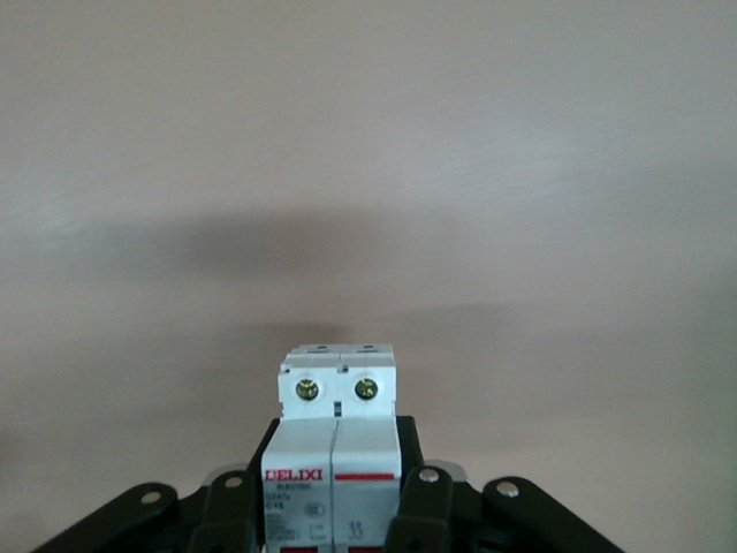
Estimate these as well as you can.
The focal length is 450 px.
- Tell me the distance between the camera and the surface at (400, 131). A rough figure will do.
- 0.21 m
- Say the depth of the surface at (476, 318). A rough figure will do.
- 0.23 m
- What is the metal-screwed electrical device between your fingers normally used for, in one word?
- Protection
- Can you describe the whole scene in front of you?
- My black gripper is holding a white two-pole circuit breaker between its fingers. Behind it is a plain, slightly shiny greyish-beige surface with soft shadows and reflections. I can't see any other objects.
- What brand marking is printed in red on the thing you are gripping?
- It has the word DELIXI printed on it in red.
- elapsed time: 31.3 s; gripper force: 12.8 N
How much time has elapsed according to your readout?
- 31.3 seconds
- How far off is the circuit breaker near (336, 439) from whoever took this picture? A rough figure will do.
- 0.13 m
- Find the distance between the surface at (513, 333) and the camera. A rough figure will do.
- 0.23 m
